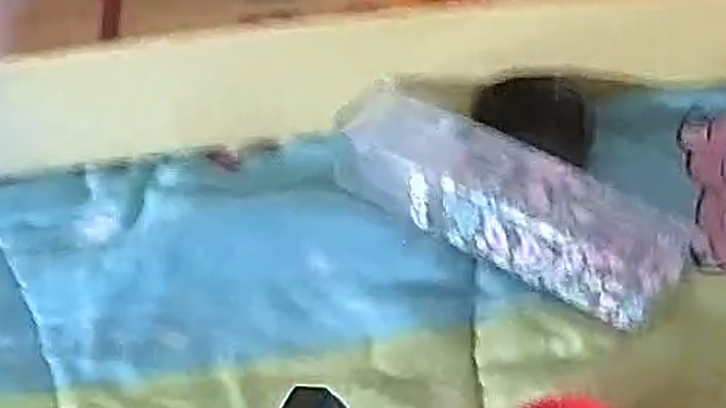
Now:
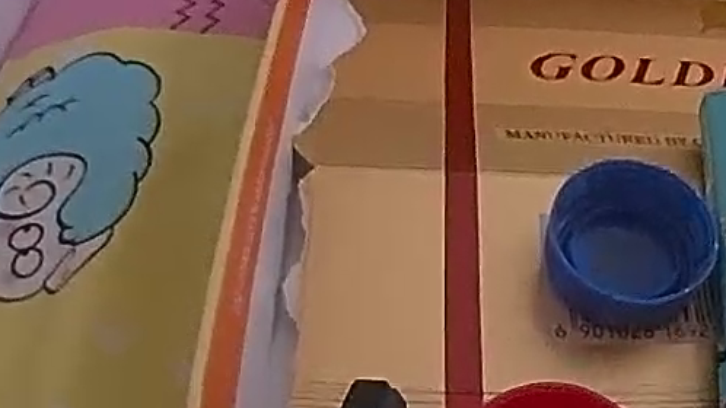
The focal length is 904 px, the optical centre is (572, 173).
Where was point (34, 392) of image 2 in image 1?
out of view
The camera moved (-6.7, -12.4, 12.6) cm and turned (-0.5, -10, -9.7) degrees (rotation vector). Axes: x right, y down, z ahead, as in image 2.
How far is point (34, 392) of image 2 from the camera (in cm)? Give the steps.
Match in image 1: out of view, so can't triangulate
Depth by eye ≈ 13.5 cm
